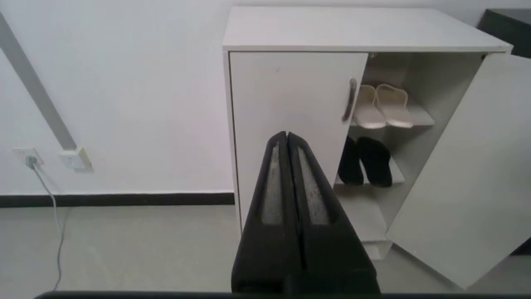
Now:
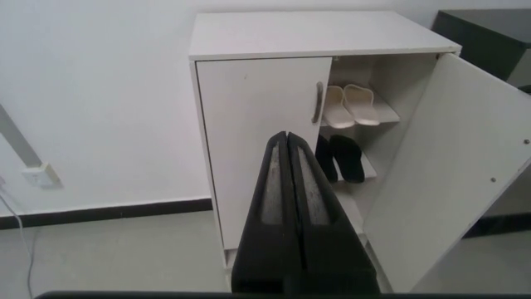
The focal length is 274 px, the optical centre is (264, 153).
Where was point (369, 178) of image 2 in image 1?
[397, 184]
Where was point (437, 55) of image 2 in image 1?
[483, 55]
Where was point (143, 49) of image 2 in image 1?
[177, 40]
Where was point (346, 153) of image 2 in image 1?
[373, 155]
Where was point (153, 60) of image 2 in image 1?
[186, 52]
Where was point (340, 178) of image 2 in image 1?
[366, 182]
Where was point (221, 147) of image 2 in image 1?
[248, 140]
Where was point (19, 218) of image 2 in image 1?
[54, 197]
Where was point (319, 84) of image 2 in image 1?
[353, 81]
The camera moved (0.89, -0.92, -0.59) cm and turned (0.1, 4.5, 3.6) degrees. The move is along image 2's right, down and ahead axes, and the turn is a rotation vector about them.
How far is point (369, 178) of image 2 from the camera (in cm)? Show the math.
In image 1: (397, 184)
Lens distortion: small
Without the rotation = (397, 184) rotated by (-0.1, -4.5, -3.6) degrees = (373, 176)
Disparity in x = 373 − 369 = 4 px, too small to triangulate
Depth ≈ 85.0 cm
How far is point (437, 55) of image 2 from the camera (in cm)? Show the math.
In image 1: (483, 55)
Lens distortion: small
Without the rotation = (483, 55) rotated by (-0.1, -4.5, -3.6) degrees = (444, 49)
Disparity in x = 444 − 437 = 7 px, too small to triangulate
Depth ≈ 52.9 cm
